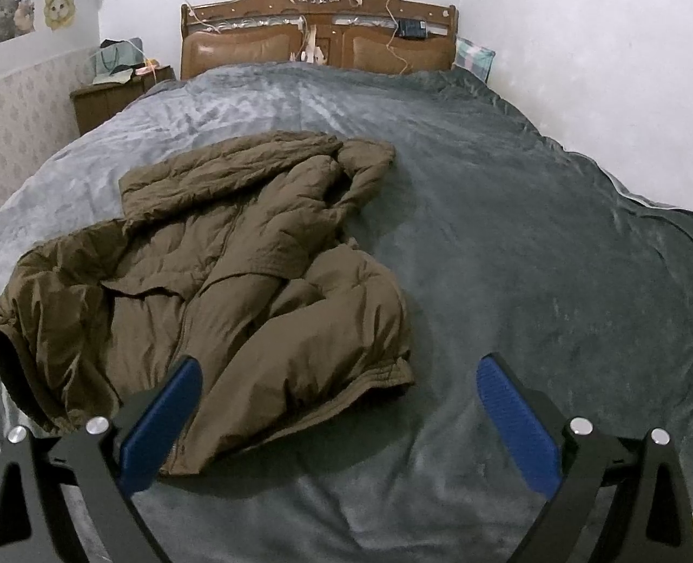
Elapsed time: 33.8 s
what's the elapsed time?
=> The elapsed time is 33.8 s.
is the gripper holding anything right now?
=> No, the jaws are open and empty.
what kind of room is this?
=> Looks like a bedroom.
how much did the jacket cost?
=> Can't tell from the photo.
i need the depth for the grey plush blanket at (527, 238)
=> 53.9 cm
